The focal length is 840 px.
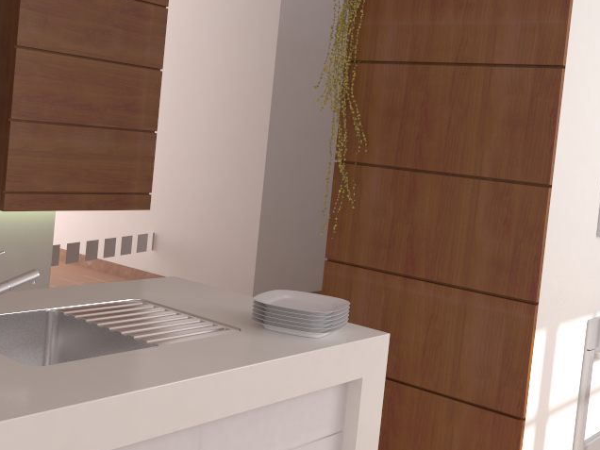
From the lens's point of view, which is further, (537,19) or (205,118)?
(205,118)

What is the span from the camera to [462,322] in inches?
119

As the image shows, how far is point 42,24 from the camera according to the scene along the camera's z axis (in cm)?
391

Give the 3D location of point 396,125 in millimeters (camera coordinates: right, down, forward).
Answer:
(368, -381, 3175)

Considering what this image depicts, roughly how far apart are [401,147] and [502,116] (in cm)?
42

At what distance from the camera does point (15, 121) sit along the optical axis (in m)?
3.89

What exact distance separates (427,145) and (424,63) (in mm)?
313

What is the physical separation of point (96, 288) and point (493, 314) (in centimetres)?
138

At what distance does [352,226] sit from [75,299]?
53.9 inches

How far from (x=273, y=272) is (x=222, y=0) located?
203 cm

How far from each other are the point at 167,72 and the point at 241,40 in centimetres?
80

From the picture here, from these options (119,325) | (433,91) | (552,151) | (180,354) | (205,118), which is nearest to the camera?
(180,354)

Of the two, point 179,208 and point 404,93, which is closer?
point 404,93

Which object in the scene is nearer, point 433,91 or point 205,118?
point 433,91

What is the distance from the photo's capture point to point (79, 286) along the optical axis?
2.39 meters

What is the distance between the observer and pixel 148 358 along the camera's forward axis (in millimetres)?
1746

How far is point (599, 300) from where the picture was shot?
11.0ft

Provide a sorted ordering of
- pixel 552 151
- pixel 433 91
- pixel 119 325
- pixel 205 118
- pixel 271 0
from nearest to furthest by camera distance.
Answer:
1. pixel 119 325
2. pixel 552 151
3. pixel 433 91
4. pixel 271 0
5. pixel 205 118

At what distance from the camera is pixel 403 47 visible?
3147 mm

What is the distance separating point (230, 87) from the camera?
605cm

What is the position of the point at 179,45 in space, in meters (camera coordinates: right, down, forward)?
(-0.93, -1.38, 6.38)

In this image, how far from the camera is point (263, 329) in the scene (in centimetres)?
210

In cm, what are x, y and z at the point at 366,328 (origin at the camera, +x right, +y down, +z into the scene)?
(17, 27, 222)
